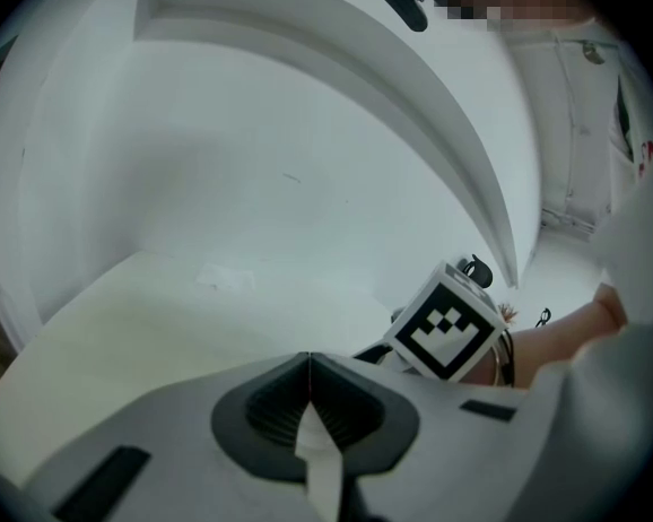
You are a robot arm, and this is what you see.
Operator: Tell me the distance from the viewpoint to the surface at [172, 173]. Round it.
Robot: About 0.26 meters.
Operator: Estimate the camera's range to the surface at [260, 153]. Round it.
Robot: About 0.32 meters.
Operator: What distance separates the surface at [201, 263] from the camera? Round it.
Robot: About 0.35 meters.
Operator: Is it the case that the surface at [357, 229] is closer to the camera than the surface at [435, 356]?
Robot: No.
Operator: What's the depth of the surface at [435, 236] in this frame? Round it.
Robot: About 0.66 meters.
